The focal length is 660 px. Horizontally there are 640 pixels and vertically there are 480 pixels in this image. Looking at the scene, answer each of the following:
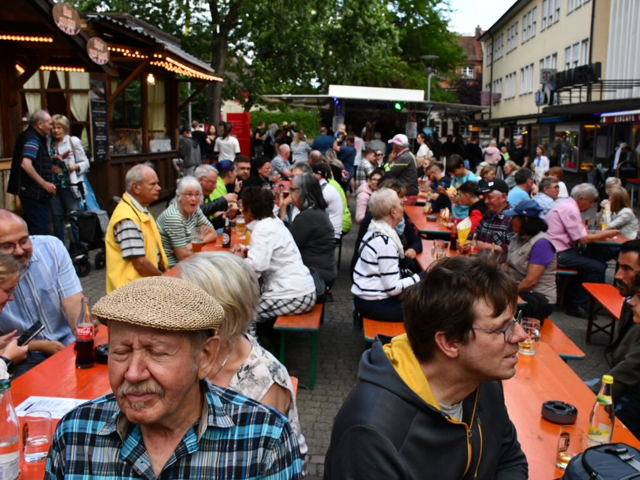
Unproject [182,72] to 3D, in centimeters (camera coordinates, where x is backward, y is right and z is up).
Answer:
(-1566, -325, 398)

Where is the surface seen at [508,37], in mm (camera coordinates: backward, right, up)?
(-48438, 13821, 14877)

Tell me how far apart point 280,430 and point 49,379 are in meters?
1.93

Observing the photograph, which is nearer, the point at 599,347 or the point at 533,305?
the point at 533,305

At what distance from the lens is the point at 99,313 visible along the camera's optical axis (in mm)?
1551

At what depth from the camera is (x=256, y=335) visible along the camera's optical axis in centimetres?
548

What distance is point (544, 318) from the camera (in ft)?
16.7

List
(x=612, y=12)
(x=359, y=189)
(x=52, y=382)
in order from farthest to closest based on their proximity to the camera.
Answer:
(x=612, y=12), (x=359, y=189), (x=52, y=382)

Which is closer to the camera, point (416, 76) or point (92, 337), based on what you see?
point (92, 337)

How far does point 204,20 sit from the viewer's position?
22.6 meters

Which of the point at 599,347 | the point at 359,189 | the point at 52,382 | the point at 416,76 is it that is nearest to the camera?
the point at 52,382

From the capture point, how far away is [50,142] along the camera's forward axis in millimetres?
9281

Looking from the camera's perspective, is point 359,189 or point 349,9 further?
point 349,9

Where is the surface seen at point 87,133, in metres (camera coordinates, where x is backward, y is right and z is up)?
(-13.02, -4.58, 2.10)

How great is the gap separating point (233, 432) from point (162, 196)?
595 inches

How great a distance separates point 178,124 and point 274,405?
1653 cm

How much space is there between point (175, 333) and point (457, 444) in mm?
1075

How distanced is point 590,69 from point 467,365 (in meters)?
23.4

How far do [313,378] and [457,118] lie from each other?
32.7m

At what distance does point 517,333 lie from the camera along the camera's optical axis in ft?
7.52

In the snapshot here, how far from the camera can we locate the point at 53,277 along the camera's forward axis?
4125 mm

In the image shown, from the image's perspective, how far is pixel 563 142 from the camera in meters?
29.2

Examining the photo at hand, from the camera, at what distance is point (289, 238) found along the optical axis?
5.53 metres
